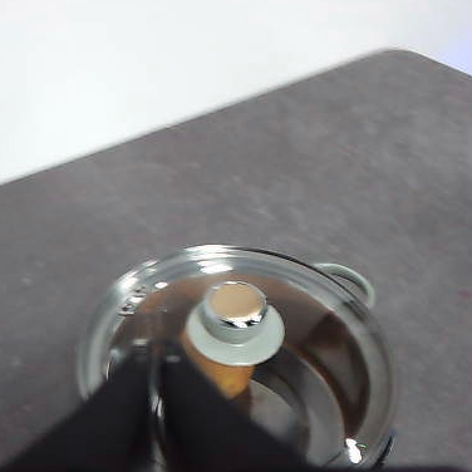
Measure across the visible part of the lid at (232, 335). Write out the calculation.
True size ≈ 23.4 cm
Edge pixels: (104, 298), (394, 383)
Apparent size = √((394 - 104)² + (383 - 298)²) = 302 px
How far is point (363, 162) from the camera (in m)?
0.842
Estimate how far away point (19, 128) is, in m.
0.829
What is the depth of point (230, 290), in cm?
40.8
